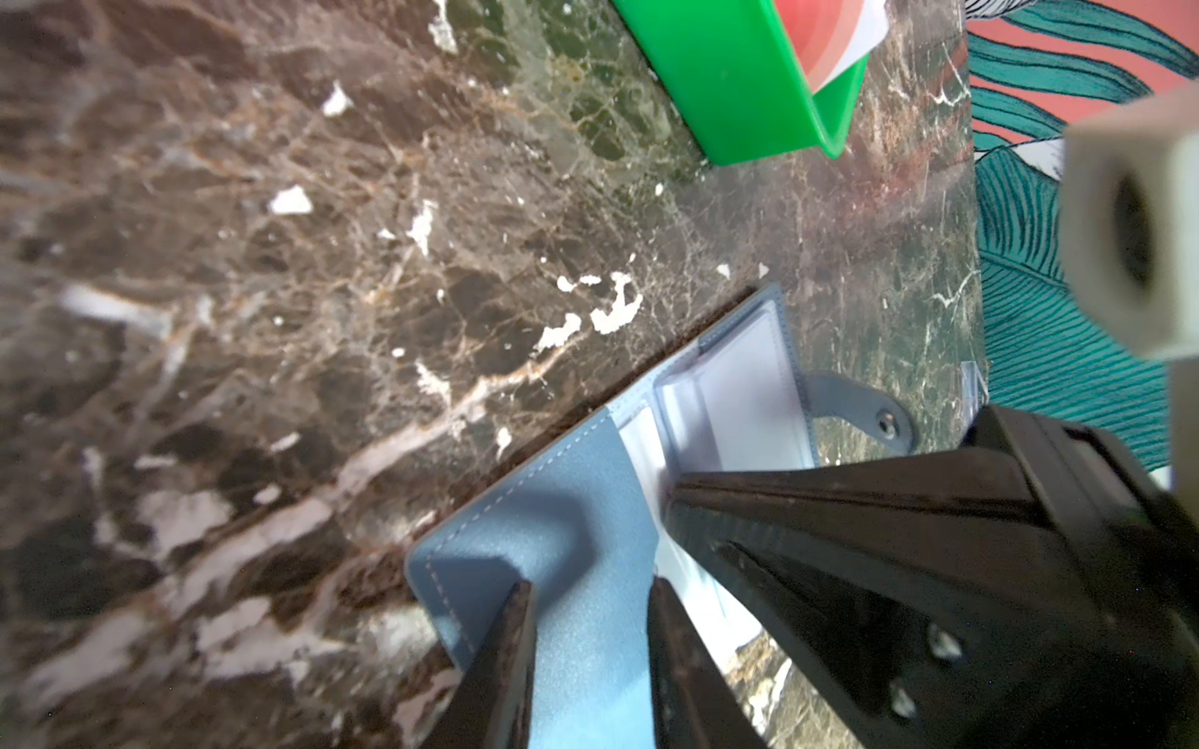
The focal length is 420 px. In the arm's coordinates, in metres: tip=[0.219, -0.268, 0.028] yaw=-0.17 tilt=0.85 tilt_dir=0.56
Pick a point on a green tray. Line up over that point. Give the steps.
Green tray: pixel (734, 84)
Spot straight below the gripper: (561, 585)
Error right in the image ≈ 0.042 m
Error up in the image ≈ 0.126 m
Image right, in the arm's axes = (cos(yaw), sin(yaw)) = (cos(-0.17), sin(-0.17)) = (0.986, -0.169)
Image up, in the arm's axes = (-sin(yaw), cos(yaw)) = (0.169, 0.986)
Move = error right * image right + error up * image up = 0.042 * (0.986, -0.169) + 0.126 * (0.169, 0.986) = (0.063, 0.117) m
New position = tip + move = (0.219, -0.268) + (0.063, 0.117) = (0.282, -0.151) m
Length of the move = sqrt(0.063^2 + 0.117^2) = 0.133 m
Lined up before moving (within 0.02 m)? 0.133 >= 0.02, so no
